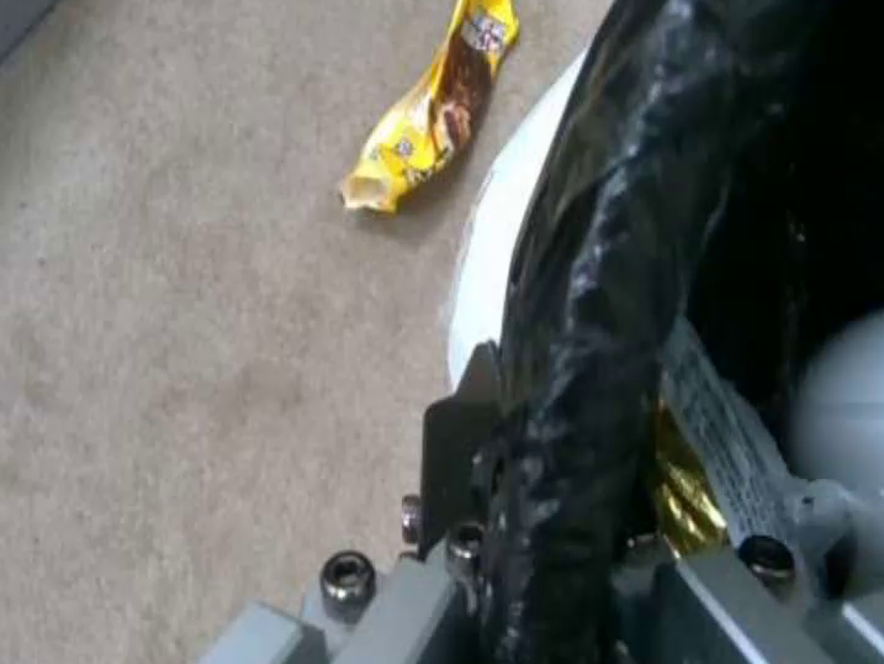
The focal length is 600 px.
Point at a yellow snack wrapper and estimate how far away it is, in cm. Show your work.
Position in the image: (429, 126)
Edge pixels: (420, 76), (482, 112)
Apparent span = sqrt((482 - 420)**2 + (112 - 76)**2) = 72 px
Actual span ~ 5.3 cm
Depth = focal length * actual span / apparent span = 600 * 5.3 / 72 = 44.2 cm
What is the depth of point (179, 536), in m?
0.413
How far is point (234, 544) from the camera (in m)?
0.408
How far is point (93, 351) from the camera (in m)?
0.455
